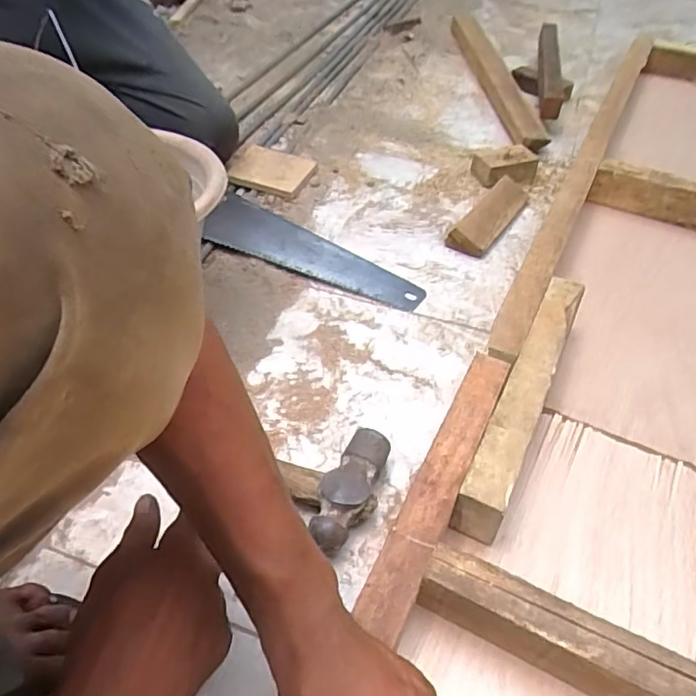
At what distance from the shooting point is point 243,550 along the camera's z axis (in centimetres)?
27.7

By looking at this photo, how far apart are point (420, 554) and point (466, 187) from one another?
26.77 inches

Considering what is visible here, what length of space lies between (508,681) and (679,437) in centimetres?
28.8

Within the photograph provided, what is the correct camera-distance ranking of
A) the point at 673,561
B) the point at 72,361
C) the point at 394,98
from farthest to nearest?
the point at 394,98 > the point at 673,561 > the point at 72,361

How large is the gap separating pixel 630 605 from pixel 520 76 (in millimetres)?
1142

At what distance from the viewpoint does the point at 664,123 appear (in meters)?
1.112

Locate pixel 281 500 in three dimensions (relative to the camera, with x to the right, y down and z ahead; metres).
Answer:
(-0.036, 0.082, 0.296)

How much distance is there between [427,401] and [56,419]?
481mm

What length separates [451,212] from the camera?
86.3cm

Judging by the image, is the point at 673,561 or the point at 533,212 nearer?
the point at 673,561

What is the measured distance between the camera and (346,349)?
2.112 ft

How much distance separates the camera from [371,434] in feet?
1.691

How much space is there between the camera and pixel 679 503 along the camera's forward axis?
0.483 metres

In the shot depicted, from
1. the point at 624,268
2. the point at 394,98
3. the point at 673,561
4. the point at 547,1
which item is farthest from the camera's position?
the point at 547,1

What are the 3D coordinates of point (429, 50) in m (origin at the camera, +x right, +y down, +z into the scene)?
(0.221, -0.807, 1.490)

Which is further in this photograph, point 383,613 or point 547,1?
point 547,1

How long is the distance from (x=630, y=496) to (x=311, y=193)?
2.082 feet

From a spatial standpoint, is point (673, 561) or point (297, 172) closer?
point (673, 561)

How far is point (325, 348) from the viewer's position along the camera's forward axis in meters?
0.645

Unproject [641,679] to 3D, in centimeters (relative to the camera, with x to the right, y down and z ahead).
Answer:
(18.2, 20.6, 34.2)

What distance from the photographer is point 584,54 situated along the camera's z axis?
4.829ft

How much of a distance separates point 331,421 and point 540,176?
2.054 ft

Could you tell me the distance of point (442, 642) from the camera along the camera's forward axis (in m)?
0.405
